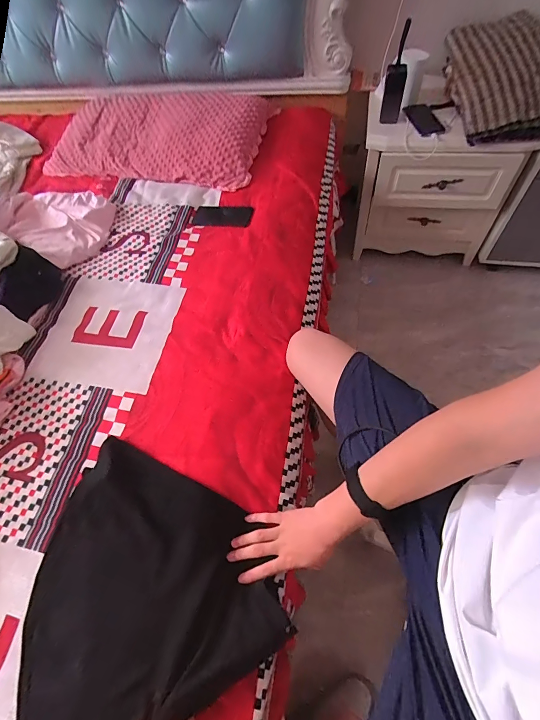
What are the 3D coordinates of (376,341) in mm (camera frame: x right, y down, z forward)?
(397, -69, 1301)

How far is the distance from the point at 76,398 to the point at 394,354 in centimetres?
102.6

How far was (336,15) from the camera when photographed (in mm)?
1017

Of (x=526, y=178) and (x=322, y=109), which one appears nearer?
(x=526, y=178)

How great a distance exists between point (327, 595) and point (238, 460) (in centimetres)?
51.9

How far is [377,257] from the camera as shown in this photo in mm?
1363

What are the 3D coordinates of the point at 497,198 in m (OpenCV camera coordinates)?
(0.708, -0.503, 1.086)

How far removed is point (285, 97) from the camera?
1.123 m

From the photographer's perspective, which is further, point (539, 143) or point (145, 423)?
point (539, 143)

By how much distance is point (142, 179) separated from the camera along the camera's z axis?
1094 mm

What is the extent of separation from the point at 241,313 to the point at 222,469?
34.1cm

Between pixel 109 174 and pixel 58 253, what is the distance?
376 mm

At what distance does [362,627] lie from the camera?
0.831 meters

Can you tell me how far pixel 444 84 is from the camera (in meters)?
1.011

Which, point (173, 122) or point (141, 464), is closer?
point (141, 464)

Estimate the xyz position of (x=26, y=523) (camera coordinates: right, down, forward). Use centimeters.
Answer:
(-41.6, 28.0, 59.7)

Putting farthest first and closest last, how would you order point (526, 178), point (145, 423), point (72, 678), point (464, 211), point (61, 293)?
1. point (464, 211)
2. point (526, 178)
3. point (61, 293)
4. point (145, 423)
5. point (72, 678)

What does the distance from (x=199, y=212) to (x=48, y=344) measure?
20.85 inches

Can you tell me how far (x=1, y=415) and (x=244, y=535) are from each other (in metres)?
0.553

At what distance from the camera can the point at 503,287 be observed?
4.243 feet

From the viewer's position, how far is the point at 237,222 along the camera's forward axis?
3.154 ft

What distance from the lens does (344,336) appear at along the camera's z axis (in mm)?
1314

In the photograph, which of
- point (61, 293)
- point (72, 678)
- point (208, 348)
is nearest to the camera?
point (72, 678)
